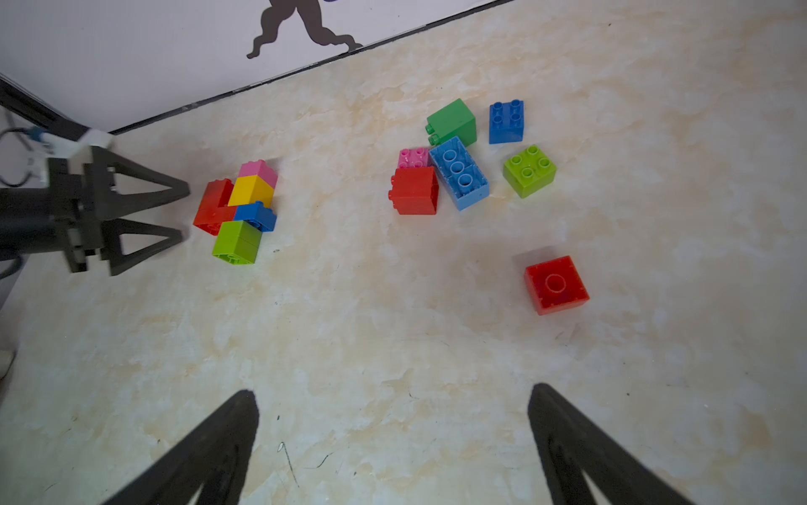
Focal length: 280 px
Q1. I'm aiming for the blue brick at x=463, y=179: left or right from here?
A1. right

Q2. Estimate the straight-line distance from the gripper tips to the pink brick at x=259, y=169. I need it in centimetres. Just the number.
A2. 33.4

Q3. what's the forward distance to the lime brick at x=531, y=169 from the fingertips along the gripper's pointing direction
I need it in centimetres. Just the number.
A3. 18.5

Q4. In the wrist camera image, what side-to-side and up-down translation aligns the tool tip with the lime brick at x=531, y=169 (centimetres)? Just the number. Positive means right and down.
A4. (11.8, -3.1)

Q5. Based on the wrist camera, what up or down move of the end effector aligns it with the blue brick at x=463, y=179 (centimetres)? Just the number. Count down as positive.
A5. -1.8

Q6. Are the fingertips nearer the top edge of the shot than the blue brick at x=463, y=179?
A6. no

